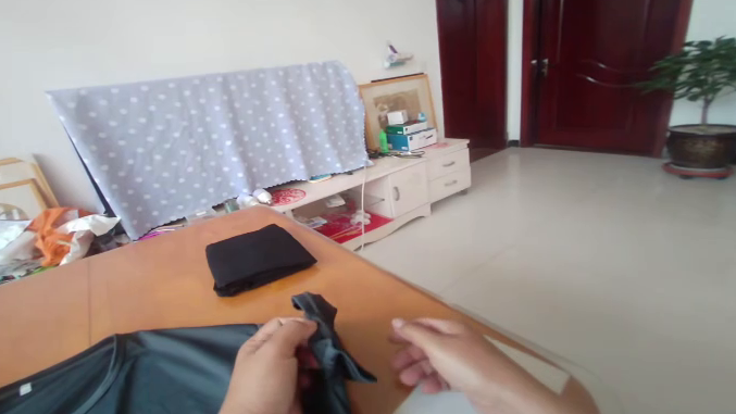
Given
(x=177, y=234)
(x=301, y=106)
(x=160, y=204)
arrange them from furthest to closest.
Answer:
(x=301, y=106), (x=160, y=204), (x=177, y=234)

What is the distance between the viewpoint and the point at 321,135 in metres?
1.66

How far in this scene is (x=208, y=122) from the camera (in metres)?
1.26

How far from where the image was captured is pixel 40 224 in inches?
43.50

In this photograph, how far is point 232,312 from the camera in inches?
21.85

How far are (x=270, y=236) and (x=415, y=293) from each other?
0.979 ft

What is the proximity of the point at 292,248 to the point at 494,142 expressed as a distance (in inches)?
142.73

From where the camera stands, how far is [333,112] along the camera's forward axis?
65.46 inches

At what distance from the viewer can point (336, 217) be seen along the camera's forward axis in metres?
2.02

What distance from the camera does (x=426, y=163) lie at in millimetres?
2116

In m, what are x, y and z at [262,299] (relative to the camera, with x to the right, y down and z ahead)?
(-0.173, 0.197, 0.582)

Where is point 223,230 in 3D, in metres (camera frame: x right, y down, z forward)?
(-0.361, 0.082, 0.843)

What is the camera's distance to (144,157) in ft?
3.89

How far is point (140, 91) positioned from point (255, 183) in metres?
0.71

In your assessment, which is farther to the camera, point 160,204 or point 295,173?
point 295,173

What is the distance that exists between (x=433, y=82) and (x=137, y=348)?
8.556 ft

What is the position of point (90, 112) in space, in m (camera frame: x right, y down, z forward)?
(-0.951, -0.422, 0.982)

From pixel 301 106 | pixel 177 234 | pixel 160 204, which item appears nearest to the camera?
pixel 177 234

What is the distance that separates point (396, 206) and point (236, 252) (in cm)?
147.1

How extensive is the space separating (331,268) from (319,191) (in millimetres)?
1003

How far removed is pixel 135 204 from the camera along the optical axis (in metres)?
1.23

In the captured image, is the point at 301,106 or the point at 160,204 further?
the point at 301,106
